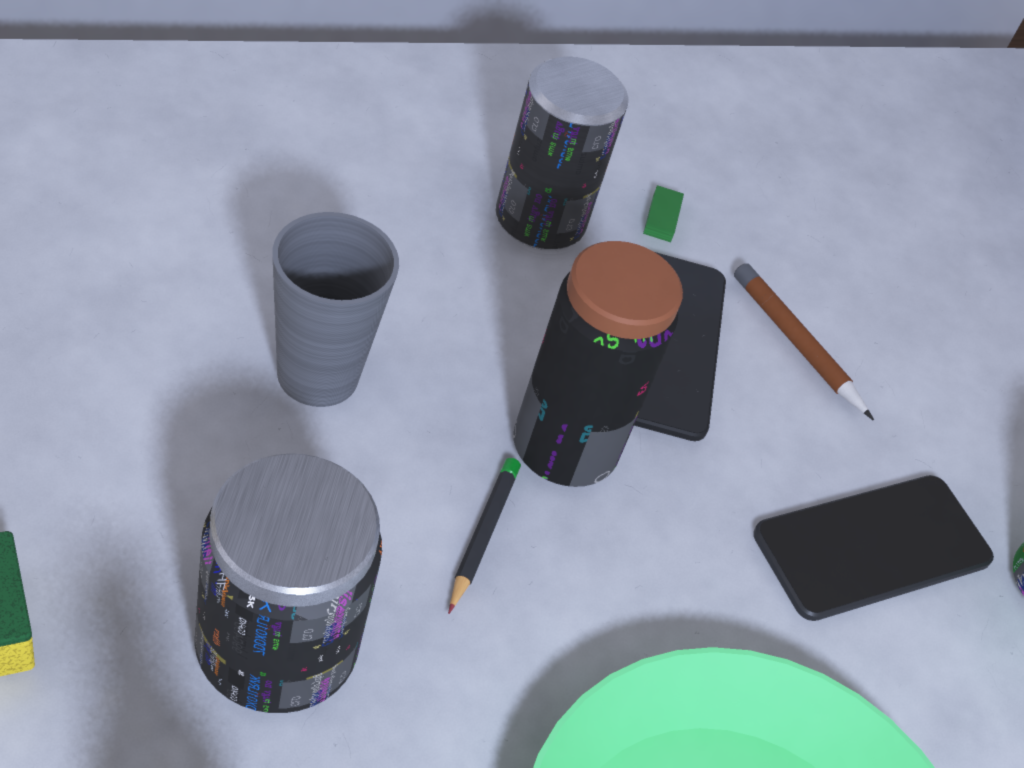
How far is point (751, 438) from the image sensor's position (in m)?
0.952

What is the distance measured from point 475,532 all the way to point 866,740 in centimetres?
24.4

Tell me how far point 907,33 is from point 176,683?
958 millimetres

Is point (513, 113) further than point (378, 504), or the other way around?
point (513, 113)

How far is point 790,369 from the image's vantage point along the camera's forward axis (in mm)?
998

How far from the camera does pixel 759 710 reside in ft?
2.639

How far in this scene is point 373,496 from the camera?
865 millimetres

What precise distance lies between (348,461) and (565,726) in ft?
0.723

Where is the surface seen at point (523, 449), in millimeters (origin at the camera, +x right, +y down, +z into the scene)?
(7, 40, 890)

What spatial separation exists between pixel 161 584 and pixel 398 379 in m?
0.205

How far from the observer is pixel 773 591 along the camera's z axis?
34.61 inches

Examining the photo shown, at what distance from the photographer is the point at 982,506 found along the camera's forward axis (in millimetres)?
955

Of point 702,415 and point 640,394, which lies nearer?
point 640,394

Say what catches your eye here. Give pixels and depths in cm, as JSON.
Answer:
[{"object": "marker", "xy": [800, 336], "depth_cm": 100.3}, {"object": "block", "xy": [663, 213], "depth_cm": 105.6}]

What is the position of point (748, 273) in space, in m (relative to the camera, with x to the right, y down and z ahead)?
(0.165, -0.077, 1.031)

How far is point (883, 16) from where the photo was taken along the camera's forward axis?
136.2 cm

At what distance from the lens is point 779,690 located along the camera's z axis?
2.623 feet

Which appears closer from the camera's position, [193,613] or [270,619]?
[270,619]
